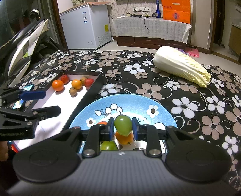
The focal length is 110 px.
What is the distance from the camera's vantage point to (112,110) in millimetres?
252

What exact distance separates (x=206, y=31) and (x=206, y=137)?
6.662 feet

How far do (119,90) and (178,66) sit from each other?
0.193 metres

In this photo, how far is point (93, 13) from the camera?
57.63 inches

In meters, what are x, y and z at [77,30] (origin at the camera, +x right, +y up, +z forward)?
(-0.828, 1.135, 1.709)

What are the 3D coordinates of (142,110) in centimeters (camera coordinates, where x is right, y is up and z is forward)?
(4.5, -3.8, 23.9)

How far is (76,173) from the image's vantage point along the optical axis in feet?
0.123

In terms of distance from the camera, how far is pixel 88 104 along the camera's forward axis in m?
0.267

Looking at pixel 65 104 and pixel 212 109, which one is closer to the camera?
pixel 212 109

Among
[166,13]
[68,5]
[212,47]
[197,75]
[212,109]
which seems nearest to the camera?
[212,109]

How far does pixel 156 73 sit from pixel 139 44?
153.7 cm

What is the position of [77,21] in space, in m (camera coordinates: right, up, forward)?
(-0.781, 1.253, 1.566)

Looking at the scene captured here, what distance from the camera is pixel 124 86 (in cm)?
32.7

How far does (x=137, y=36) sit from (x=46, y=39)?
133.1 cm

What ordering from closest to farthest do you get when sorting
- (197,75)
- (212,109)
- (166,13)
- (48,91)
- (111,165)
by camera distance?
(111,165) → (212,109) → (197,75) → (48,91) → (166,13)

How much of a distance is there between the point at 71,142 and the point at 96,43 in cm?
198.5

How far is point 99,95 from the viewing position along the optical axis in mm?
311

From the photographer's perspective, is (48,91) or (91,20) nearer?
(48,91)

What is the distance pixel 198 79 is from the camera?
27.7 cm

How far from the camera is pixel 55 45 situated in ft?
3.964

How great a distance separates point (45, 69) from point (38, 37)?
2.550 feet

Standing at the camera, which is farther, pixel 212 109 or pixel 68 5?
pixel 68 5

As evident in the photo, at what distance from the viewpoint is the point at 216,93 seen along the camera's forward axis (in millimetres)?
260
